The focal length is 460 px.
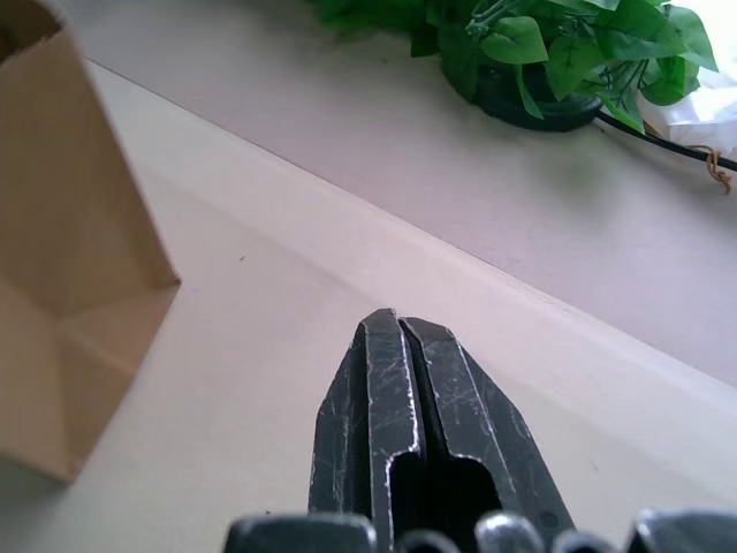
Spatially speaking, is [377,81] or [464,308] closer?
[464,308]

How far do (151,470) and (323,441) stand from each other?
147mm

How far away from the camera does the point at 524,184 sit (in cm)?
29.7

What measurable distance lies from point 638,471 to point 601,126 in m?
0.25

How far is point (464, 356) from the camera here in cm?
7.4

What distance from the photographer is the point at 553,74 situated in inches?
11.90

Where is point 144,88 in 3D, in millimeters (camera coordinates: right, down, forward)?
(-147, -127, 302)

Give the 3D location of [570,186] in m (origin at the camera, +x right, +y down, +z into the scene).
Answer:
(0.138, -0.061, 0.302)

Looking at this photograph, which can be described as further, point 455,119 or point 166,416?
point 455,119

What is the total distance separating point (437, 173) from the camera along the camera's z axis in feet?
0.96

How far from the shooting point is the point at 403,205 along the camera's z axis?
0.891ft

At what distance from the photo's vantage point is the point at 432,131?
0.31 m

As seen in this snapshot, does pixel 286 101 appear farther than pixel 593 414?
Yes

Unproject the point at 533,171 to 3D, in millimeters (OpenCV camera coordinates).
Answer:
(114, -71, 305)

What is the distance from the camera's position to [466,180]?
0.29 meters

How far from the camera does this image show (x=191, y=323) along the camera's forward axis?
0.697 ft

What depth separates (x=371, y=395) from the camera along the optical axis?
0.07 meters

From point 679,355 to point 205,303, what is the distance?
24.7cm

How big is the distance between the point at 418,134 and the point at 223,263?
0.528 ft

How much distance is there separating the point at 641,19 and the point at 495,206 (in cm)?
15.1

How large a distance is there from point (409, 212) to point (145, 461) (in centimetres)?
18.3
